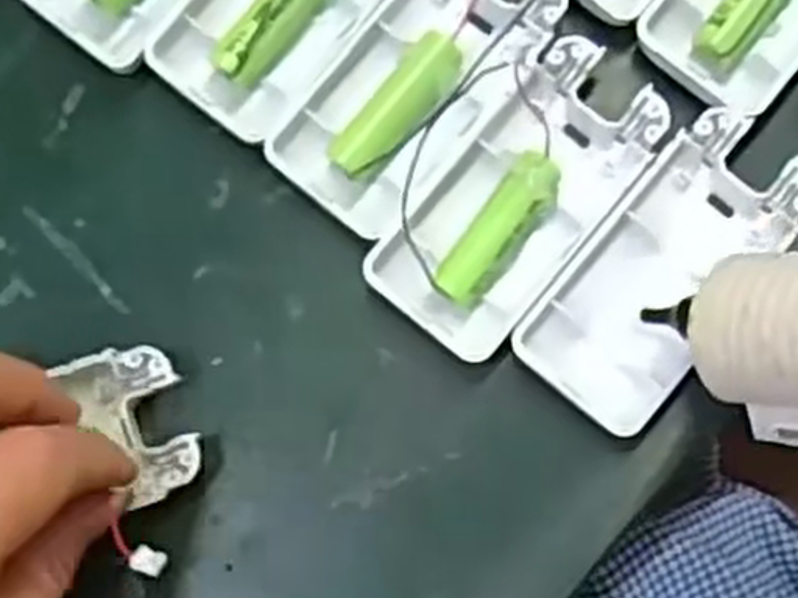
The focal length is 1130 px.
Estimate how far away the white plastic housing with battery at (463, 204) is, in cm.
33.2
